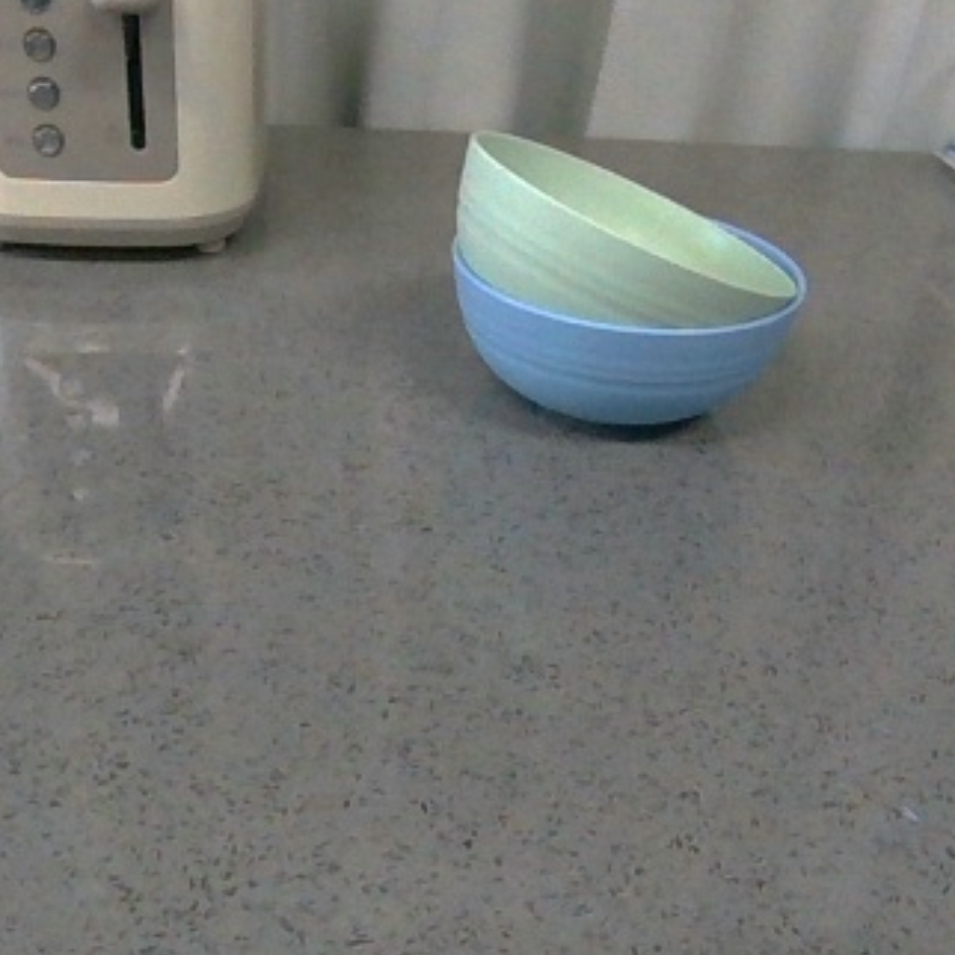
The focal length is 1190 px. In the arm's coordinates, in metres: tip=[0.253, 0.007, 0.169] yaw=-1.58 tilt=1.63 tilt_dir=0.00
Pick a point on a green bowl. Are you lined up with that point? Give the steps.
Green bowl: at (559, 229)
Going straight down, the gripper lands: below the picture
Gap right in the picture ≈ 0.059 m
Gap up in the picture ≈ 0.317 m
Picture right, in the arm's axes = (cos(yaw), sin(yaw)) = (cos(-1.58), sin(-1.58)) = (-0.009, -1.000)
Picture up, in the arm's axes = (-sin(yaw), cos(yaw)) = (1.000, -0.009)
Move = gap right × picture right + gap up × picture up = 0.059 × (-0.009, -1.000) + 0.317 × (1.000, -0.009) = (0.316, -0.062) m
Target = tip + move = (0.253, 0.007) + (0.316, -0.062) = (0.569, -0.055) m
Distance to move = √(0.316² + (-0.062)²) = 0.322 m
Lined up (within 0.02 m)? 0.322 ≥ 0.02, so no
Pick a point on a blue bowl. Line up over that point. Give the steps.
Blue bowl: at (600, 372)
Going straight down, the gripper lands: below the picture
Gap right in the picture ≈ 0.078 m
Gap up in the picture ≈ 0.310 m
Picture right, in the arm's axes = (cos(yaw), sin(yaw)) = (cos(-1.58), sin(-1.58)) = (-0.009, -1.000)
Picture up, in the arm's axes = (-sin(yaw), cos(yaw)) = (1.000, -0.009)
Move = gap right × picture right + gap up × picture up = 0.078 × (-0.009, -1.000) + 0.310 × (1.000, -0.009) = (0.309, -0.081) m
Target = tip + move = (0.253, 0.007) + (0.309, -0.081) = (0.562, -0.074) m
Distance to move = √(0.309² + (-0.081)²) = 0.319 m
Lined up before the move (within 0.02 m)? 0.319 ≥ 0.02, so no
